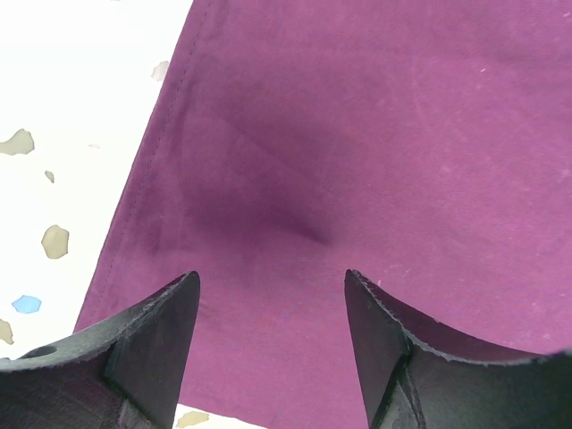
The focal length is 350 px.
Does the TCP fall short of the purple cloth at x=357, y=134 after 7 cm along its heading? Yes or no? No.
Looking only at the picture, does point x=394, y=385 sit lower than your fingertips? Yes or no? Yes.
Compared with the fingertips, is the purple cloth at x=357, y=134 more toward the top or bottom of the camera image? Top.
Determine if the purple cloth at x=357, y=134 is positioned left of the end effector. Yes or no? No.
